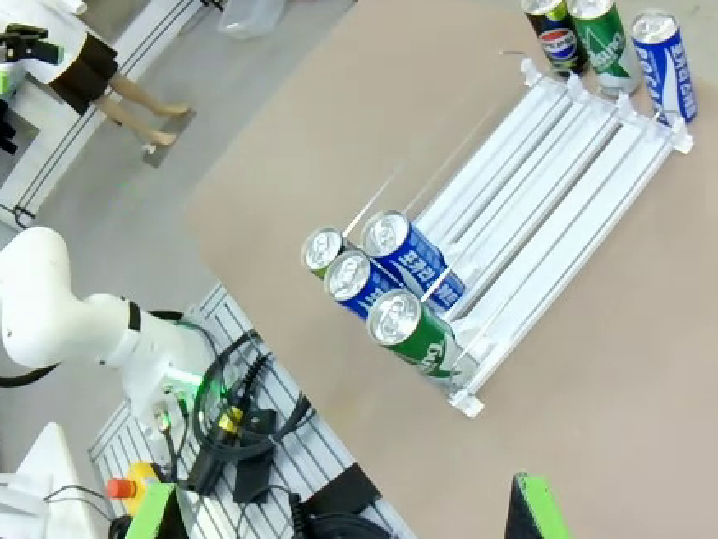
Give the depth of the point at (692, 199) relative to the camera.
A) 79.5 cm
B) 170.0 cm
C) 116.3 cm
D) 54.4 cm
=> D) 54.4 cm
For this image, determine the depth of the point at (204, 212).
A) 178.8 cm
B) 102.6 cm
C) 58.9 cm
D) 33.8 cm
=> B) 102.6 cm
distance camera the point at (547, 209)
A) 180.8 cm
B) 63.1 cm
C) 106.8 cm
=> B) 63.1 cm
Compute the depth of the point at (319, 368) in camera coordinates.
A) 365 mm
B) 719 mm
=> B) 719 mm
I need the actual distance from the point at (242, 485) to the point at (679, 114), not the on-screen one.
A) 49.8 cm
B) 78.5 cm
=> B) 78.5 cm
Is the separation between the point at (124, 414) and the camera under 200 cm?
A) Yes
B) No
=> A) Yes
